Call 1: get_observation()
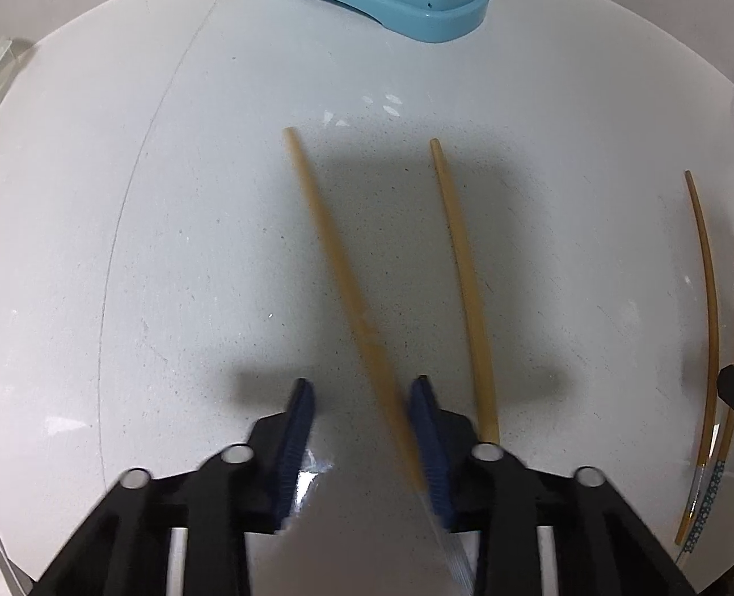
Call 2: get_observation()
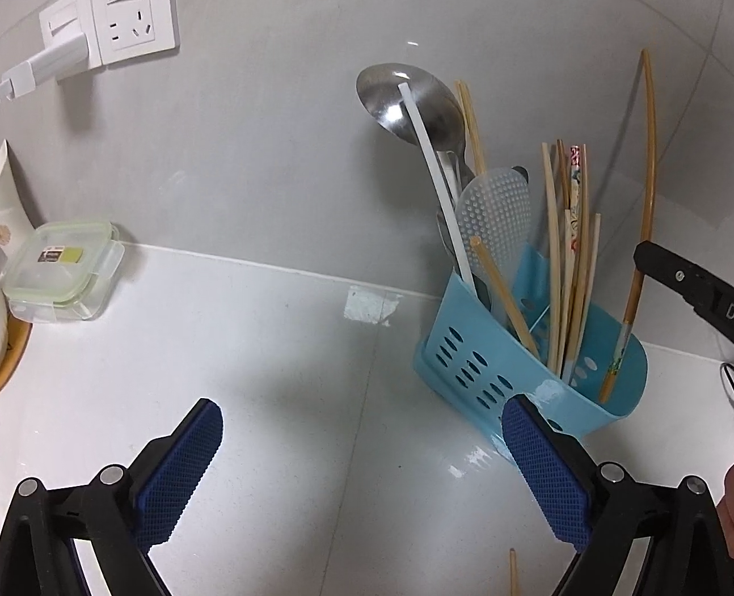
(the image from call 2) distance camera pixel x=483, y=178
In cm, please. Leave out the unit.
18
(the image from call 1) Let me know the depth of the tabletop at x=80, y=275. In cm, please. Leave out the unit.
13
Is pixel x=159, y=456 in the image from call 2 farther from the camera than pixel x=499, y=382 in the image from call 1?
nope
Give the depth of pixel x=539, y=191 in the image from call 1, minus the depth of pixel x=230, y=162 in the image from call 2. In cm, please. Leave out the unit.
-13
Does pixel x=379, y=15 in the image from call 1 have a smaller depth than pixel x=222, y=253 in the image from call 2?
yep
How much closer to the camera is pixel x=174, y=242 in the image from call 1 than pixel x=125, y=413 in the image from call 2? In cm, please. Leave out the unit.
12
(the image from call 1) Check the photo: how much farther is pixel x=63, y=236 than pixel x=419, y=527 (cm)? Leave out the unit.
2
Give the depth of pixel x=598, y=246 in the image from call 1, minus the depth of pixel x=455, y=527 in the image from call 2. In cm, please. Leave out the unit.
-10
